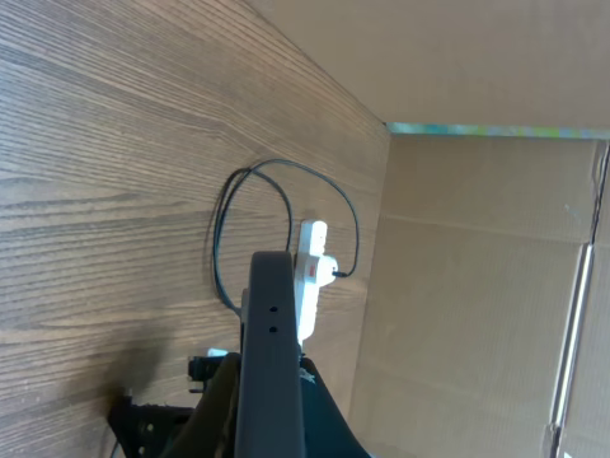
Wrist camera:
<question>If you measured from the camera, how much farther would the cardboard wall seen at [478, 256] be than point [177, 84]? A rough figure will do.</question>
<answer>roughly 21 inches</answer>
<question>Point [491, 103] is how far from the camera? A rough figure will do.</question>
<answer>roughly 30 inches</answer>
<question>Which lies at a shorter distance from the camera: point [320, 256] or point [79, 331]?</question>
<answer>point [79, 331]</answer>
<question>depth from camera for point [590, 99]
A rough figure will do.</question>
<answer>roughly 27 inches</answer>
